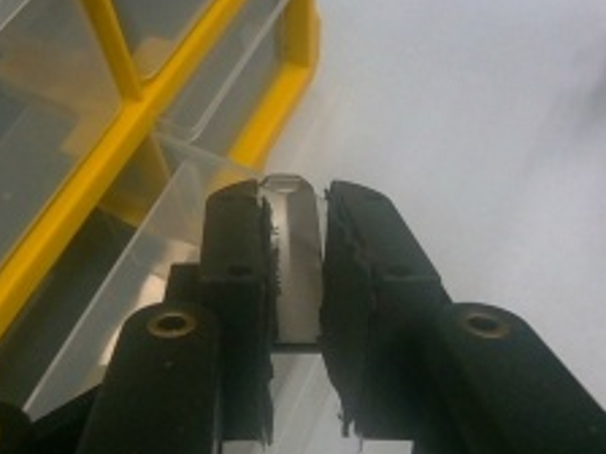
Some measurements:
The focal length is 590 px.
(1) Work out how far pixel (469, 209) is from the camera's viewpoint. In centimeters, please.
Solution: roughly 31.9 cm
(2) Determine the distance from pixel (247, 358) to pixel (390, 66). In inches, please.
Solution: roughly 12.5 in
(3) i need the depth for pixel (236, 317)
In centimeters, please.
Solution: roughly 7.8 cm
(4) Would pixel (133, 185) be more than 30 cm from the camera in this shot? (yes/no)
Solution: no
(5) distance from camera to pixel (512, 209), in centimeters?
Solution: roughly 32.0 cm
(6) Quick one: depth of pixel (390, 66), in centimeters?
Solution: roughly 36.9 cm
